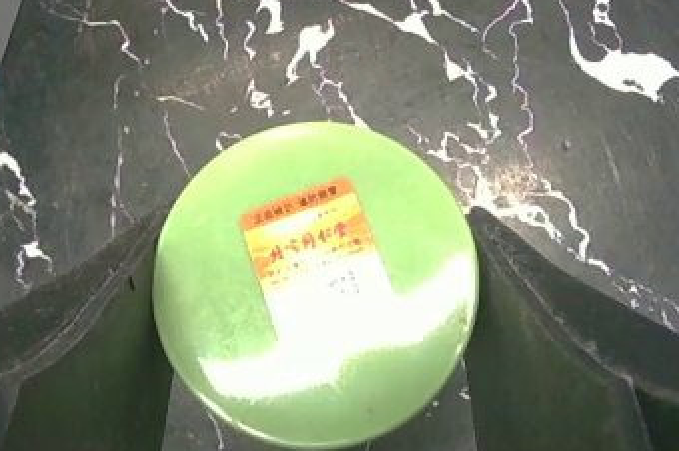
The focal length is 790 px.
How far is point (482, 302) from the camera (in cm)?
12.3
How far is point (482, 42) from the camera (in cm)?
25.5
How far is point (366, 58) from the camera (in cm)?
25.8
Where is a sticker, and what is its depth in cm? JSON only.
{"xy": [312, 246], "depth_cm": 11.7}
